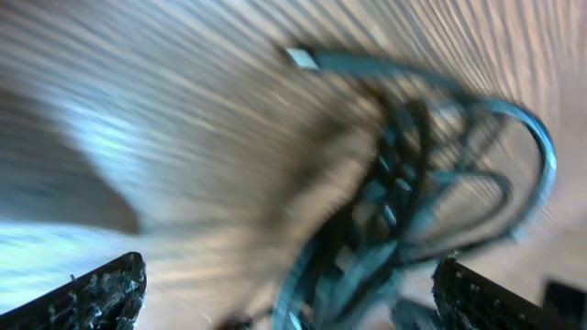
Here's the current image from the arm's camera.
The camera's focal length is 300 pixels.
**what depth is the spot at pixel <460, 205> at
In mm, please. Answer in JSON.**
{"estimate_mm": 253}

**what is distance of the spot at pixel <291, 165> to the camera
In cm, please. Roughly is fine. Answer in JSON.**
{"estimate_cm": 12}

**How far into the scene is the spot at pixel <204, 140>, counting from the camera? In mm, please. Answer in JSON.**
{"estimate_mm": 92}

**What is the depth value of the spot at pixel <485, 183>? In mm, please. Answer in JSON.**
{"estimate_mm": 246}

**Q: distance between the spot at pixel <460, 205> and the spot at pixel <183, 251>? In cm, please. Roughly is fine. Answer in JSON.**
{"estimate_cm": 23}

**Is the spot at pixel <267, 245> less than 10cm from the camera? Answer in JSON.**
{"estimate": false}

